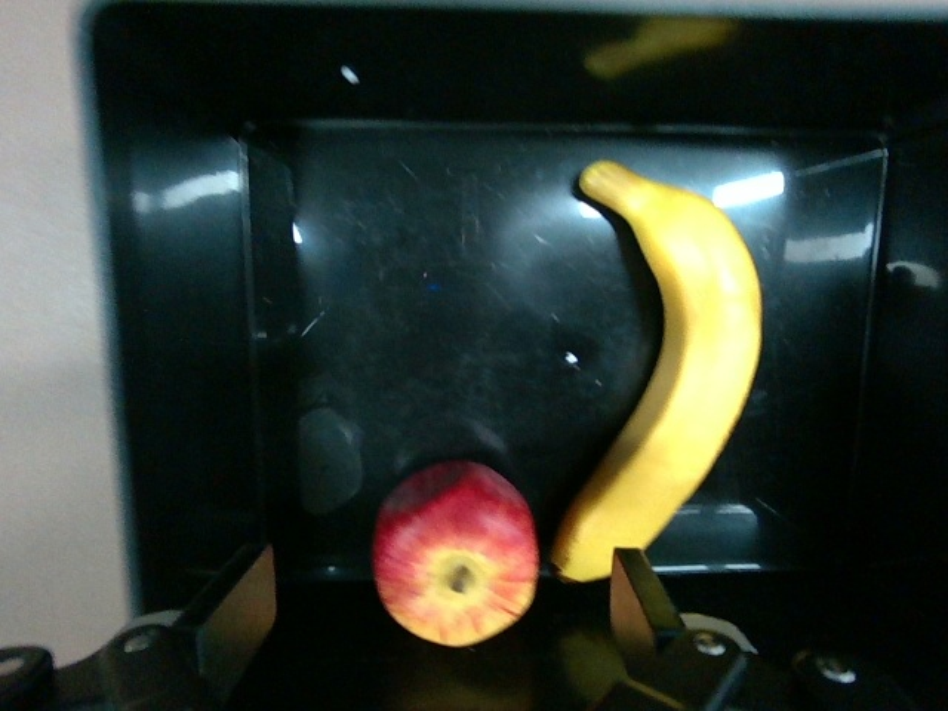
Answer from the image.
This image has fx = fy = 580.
Is the banana's center x pixel coordinate greater than the streaked red-yellow apple's?

yes

Suppose the picture is drawn on a screen starting at its bottom row. Which shows up first, the streaked red-yellow apple or the banana?

the streaked red-yellow apple

One person says the streaked red-yellow apple is left of the banana in the camera view; another says right. Which word did the mistaken person use: left or right?

right

